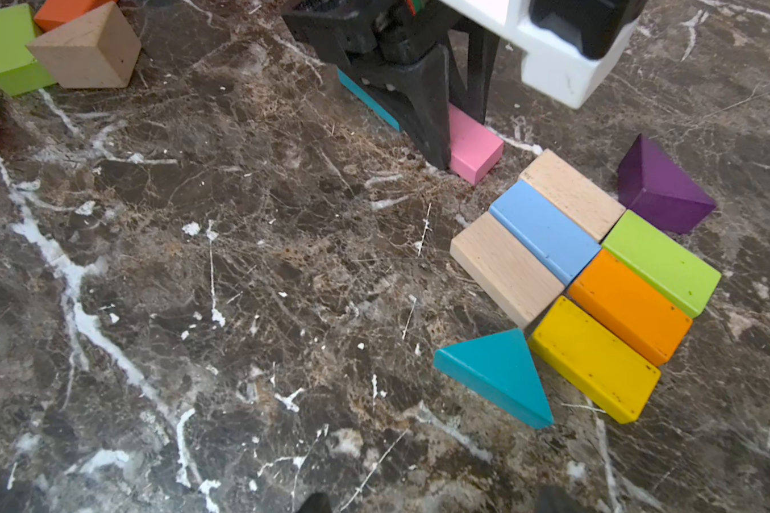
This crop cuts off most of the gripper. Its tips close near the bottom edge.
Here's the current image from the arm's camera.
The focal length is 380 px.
What direction, left or right, puts the gripper in line with the light green block seen at [678, 274]?
For the light green block seen at [678, 274], it's right.

The orange block seen at [621, 300], left of the hand or right of it?
It's right for the orange block seen at [621, 300].

Checking alignment with the yellow block seen at [598, 363]: does the arm go left or right?
Right, judging by the image.

Along the gripper's pointing direction, would the orange block seen at [621, 300] lie beyond a 300 millimetres advance?
no

Along the approach direction, how far is the light green block seen at [678, 274] past the fingertips?
129 millimetres from the fingertips.

Forward distance along the tool axis, fingertips to the yellow block seen at [598, 363]?
Close to 92 millimetres.

